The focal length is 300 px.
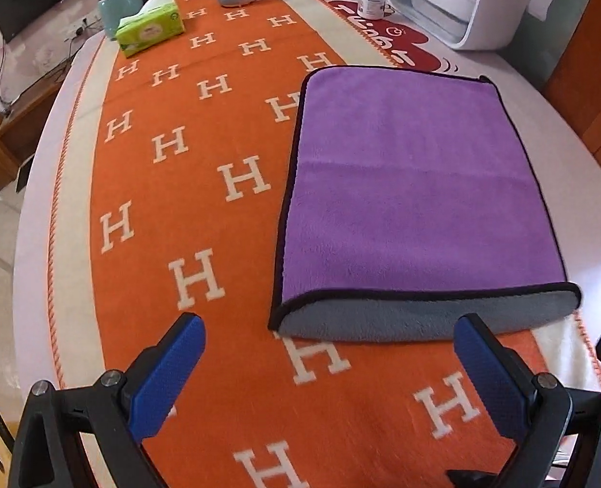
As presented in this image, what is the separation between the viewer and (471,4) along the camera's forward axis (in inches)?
11.16

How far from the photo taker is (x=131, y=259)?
0.263m

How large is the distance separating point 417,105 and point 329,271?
9.46 inches

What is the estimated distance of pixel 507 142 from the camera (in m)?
0.294

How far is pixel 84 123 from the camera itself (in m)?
0.364

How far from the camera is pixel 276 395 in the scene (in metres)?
0.210

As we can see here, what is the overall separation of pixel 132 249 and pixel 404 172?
11.21 inches

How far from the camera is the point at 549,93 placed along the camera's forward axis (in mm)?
350

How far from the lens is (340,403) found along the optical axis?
204 millimetres

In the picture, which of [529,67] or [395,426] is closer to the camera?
[395,426]

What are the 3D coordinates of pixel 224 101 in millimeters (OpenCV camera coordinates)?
(-101, -181, 343)

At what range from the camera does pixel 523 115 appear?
12.68 inches

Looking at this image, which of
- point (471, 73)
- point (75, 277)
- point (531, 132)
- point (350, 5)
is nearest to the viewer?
point (75, 277)

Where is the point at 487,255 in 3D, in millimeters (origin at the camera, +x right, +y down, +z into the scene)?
(173, 12, 237)

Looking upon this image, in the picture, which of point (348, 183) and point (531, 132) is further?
point (531, 132)

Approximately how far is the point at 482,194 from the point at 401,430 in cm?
24.1

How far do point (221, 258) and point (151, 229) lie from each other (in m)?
0.088

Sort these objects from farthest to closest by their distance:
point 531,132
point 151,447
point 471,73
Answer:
point 471,73, point 531,132, point 151,447

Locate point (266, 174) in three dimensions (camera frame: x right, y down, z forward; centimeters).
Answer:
(-3.4, -7.0, 29.2)

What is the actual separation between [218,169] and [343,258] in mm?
161

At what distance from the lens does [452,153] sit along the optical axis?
0.286 m

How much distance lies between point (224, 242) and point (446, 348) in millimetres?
214
